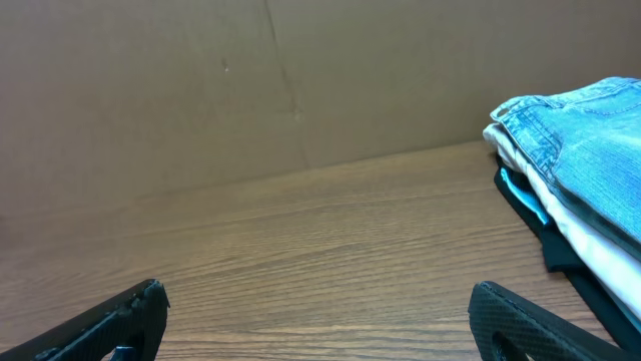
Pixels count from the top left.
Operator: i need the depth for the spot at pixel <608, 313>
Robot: about 9.9 inches
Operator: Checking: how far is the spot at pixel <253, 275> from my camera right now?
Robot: about 15.8 inches
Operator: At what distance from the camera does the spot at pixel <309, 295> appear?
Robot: about 13.8 inches
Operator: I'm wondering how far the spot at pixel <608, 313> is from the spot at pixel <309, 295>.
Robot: about 10.1 inches
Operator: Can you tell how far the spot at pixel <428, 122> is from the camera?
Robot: about 23.0 inches
